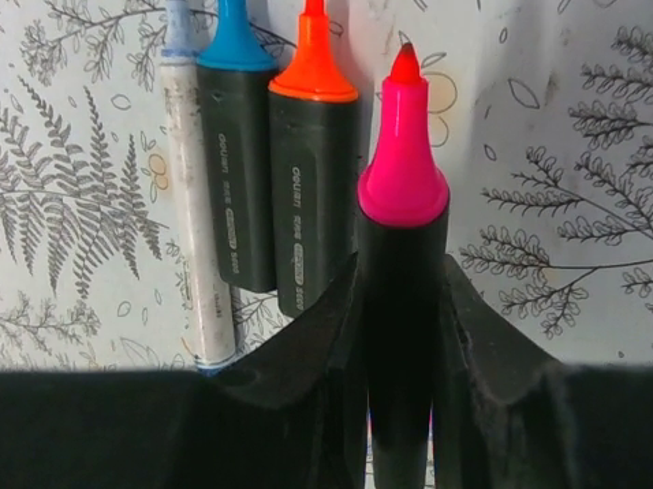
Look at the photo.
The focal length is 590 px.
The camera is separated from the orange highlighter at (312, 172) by 16.4 cm.
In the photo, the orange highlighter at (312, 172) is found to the left of the gripper.
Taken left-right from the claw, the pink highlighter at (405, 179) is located 0.1 cm to the right.
